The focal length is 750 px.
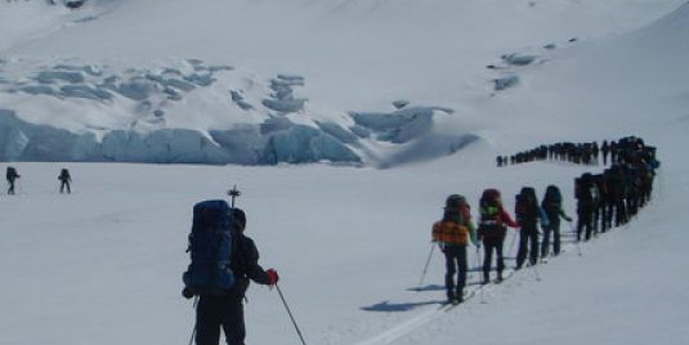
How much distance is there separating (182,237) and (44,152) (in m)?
37.5

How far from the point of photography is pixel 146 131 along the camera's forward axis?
5149cm

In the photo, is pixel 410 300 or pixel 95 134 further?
pixel 95 134

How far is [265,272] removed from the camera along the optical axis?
5600mm

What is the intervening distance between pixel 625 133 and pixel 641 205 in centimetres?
2935

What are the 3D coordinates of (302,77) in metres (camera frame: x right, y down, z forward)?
(-3.83, -8.41, 67.01)

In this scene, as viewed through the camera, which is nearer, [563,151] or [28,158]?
[563,151]

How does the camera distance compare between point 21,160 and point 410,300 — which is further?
point 21,160

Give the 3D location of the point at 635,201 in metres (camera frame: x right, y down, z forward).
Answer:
(6.33, 0.65, 17.06)

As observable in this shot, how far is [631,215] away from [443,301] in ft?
28.8

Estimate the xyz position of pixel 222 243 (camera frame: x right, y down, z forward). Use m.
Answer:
(-0.89, 0.52, 5.36)

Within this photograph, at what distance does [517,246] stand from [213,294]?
10480mm

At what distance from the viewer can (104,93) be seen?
182 ft

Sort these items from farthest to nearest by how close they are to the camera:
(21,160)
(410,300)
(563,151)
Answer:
(21,160), (563,151), (410,300)

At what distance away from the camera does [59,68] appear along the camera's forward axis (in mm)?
59460

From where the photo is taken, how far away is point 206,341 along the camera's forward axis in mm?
5515

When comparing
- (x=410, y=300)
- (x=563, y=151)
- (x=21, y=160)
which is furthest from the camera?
(x=21, y=160)

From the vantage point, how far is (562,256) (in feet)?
41.8

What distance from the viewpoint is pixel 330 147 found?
177 feet

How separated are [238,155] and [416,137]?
1311cm

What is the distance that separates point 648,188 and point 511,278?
30.3ft

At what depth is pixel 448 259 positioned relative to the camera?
9.34 m

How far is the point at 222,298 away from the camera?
555 centimetres
